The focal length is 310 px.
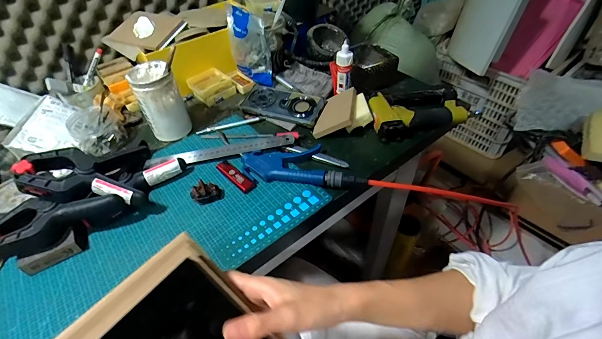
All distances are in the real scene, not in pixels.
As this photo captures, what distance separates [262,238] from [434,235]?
95.4 cm

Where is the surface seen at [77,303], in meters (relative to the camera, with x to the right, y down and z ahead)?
(-0.283, 0.170, 0.393)

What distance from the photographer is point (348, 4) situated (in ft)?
3.575

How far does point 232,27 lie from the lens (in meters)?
0.656

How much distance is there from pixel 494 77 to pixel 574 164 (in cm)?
44.3

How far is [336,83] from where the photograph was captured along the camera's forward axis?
639 millimetres

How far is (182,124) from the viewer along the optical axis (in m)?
0.596

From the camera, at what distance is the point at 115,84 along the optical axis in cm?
68.1

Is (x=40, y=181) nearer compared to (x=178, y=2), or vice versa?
(x=40, y=181)

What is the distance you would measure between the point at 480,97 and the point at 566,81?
0.282m

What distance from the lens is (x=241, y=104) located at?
644mm

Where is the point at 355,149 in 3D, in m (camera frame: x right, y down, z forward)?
(0.099, -0.036, 0.566)

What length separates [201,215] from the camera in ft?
1.570

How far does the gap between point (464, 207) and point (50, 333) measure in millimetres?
1351

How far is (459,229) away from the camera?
129.2 centimetres

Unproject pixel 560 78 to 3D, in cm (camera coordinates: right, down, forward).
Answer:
(98.0, -34.4, 117.1)

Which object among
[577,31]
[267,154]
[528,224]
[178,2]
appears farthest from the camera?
[577,31]

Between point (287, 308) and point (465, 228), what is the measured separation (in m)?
1.221

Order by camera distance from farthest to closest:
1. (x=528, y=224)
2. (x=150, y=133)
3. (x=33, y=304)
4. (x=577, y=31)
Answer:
(x=577, y=31) > (x=528, y=224) > (x=150, y=133) > (x=33, y=304)

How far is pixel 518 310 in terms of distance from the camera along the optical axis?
0.903ft

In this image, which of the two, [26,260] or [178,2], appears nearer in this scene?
[26,260]

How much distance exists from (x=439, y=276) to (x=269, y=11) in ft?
2.074

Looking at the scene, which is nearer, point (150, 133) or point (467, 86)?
point (150, 133)
